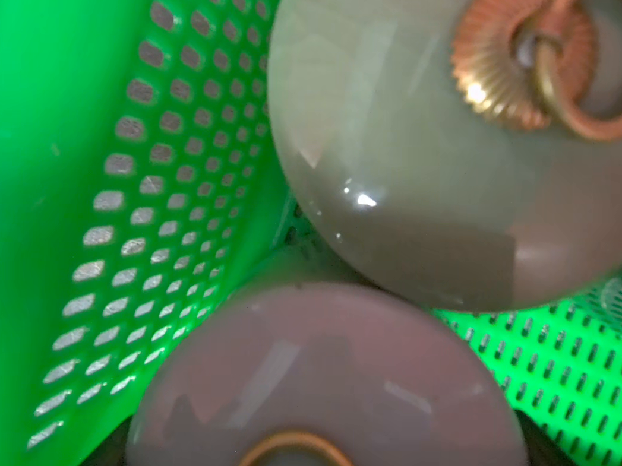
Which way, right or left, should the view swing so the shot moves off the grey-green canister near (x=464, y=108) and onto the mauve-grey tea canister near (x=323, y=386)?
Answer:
Left
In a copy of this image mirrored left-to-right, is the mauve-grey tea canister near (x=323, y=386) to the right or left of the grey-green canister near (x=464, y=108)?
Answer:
Right
